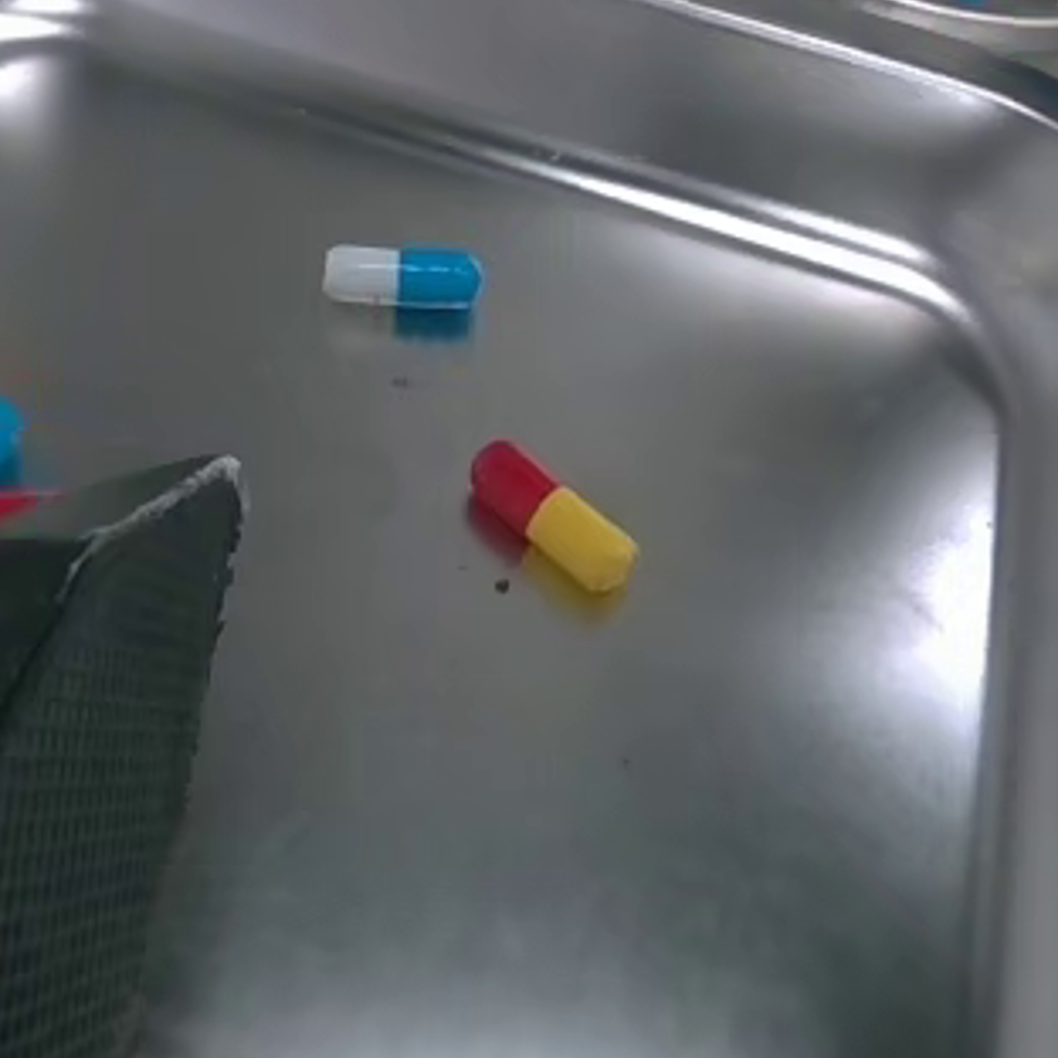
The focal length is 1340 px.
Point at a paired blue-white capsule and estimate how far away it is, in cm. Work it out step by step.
Pixel: (401, 276)
Endpoints: (323, 272), (479, 281)
Size in pixels = sqrt((479 - 323)**2 + (281 - 272)**2) = 156 px
Actual size ~ 2.0 cm
Distance = focal length * actual size / size in pixels = 1340 * 2.0 / 156 = 17.2 cm
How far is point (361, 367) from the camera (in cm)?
16.3
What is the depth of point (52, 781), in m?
0.07
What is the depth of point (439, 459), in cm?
15.6
